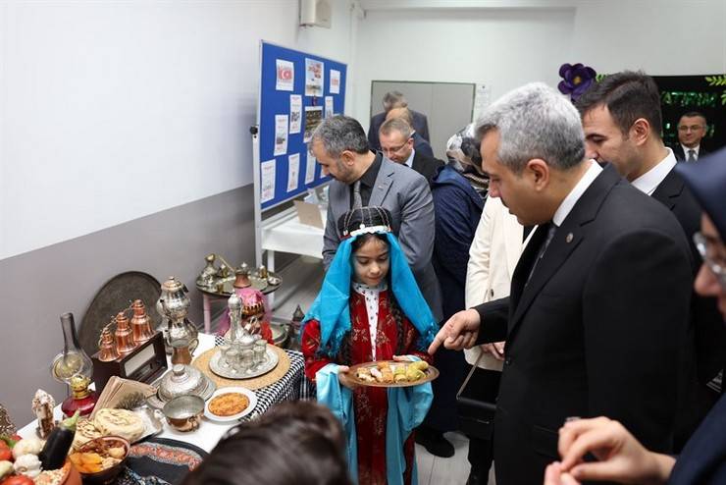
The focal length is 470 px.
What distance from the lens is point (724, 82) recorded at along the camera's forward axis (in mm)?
4695

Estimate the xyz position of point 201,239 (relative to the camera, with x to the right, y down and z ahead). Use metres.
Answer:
(-1.07, -0.02, 3.10)

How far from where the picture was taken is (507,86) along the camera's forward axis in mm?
5906

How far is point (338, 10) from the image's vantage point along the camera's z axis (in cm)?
547

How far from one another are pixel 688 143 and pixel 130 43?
4.92 metres

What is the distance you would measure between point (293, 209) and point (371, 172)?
6.16 feet

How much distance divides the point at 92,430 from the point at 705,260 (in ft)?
4.92

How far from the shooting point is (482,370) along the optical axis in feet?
6.68

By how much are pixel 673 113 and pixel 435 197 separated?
4.04 meters

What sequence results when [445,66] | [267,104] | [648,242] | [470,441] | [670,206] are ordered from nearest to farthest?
[648,242] < [670,206] < [470,441] < [267,104] < [445,66]

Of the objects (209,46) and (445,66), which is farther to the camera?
(445,66)

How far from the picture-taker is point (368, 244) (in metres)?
1.71

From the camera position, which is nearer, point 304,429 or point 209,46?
point 304,429

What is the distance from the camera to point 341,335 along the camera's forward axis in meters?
1.71

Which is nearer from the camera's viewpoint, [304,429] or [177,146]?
[304,429]

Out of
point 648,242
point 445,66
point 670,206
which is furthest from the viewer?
point 445,66

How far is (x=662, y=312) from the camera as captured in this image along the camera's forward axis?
85 cm

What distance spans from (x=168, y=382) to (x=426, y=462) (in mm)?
1440

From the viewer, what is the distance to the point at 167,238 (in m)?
2.76

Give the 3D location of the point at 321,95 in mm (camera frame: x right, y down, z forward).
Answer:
(-380, -1336, 4254)

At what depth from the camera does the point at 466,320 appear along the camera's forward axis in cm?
151

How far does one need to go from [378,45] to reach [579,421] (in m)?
6.26

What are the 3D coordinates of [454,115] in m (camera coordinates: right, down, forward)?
(1.22, -1.68, 6.19)
